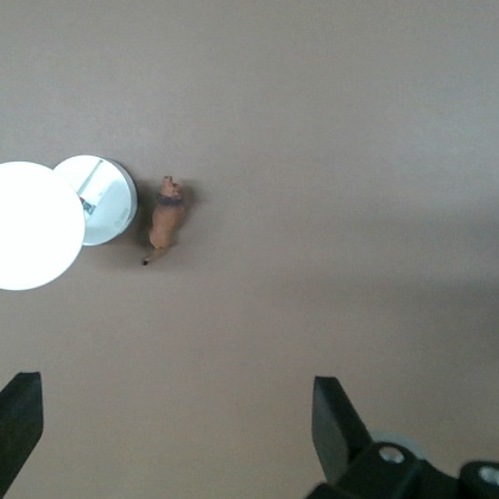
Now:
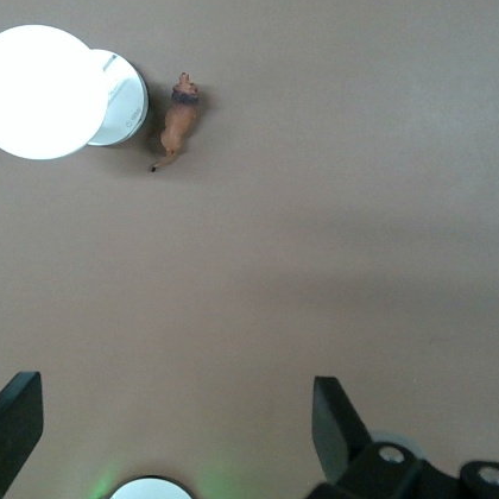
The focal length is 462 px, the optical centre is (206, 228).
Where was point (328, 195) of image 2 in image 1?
[320, 279]
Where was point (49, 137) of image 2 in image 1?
[29, 269]
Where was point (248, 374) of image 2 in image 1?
[252, 461]
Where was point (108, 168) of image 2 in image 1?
[101, 264]
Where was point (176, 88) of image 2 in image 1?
[160, 191]
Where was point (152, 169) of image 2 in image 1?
[144, 263]
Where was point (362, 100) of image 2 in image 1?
[347, 185]
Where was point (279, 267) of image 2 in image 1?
[276, 353]
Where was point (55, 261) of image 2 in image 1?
[55, 355]
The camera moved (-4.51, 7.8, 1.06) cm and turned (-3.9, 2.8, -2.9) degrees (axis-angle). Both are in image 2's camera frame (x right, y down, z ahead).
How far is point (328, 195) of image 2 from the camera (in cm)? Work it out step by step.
Same point in image 1: (320, 279)
Lens distortion: small
With the camera's turn undone = (320, 279) rotated by (3.9, -2.8, 2.9) degrees = (294, 252)
Parallax in y = 252 - 195 = 57 px
Pixels from centre = 252 - 228 = 24 px
Depth = (focal length · move down - pixels from centre · move ahead) / parallax = (462 · 7.8 - 24 · 1.06) / 57 = (3603.6 - 25.44) / 57 = 3578.16 / 57 = 62.8 cm
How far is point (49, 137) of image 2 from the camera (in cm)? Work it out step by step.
Same point in image 1: (29, 269)
Lens distortion: small
With the camera's turn undone = (29, 269) rotated by (3.9, -2.8, 2.9) degrees = (2, 228)
Parallax in y = 228 - 137 = 91 px
Pixels from centre = 228 - 228 = 0 px
Depth = (focal length · move down - pixels from centre · move ahead) / parallax = (462 · 7.8 - 0 · 1.06) / 91 = (3603.6 - 0) / 91 = 3603.6 / 91 = 39.6 cm
